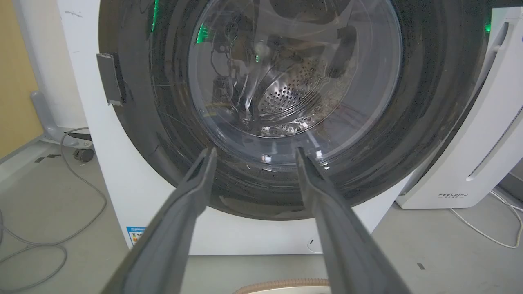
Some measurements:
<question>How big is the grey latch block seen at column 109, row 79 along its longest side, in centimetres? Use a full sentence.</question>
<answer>At full length, the grey latch block seen at column 109, row 79 measures close to 6.0 cm.</answer>
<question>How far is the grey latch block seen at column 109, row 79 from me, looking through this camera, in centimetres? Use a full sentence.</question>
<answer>Seen from the camera, the grey latch block seen at column 109, row 79 lies at a depth of 23.3 cm.</answer>
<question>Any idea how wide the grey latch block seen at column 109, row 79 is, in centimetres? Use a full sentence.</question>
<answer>From the image, the width of the grey latch block seen at column 109, row 79 is estimated at 2.5 cm.</answer>
